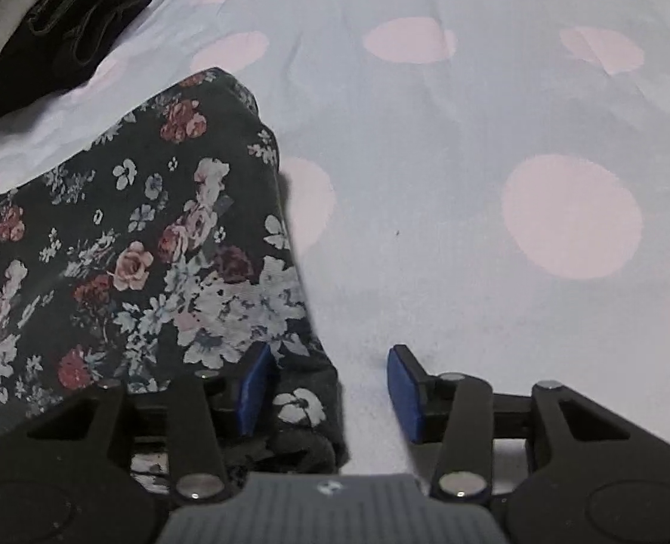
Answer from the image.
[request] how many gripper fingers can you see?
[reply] two
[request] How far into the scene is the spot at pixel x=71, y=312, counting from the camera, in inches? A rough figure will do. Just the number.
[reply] 7
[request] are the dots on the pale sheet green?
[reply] no, they're pink
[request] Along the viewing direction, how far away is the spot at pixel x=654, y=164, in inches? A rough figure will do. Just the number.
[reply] 8
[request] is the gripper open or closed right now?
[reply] The gripper is open.
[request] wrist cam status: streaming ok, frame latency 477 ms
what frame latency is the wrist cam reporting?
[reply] The wrist cam reports a frame latency of 477 ms.
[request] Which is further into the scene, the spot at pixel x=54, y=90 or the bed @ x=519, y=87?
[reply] spot at pixel x=54, y=90
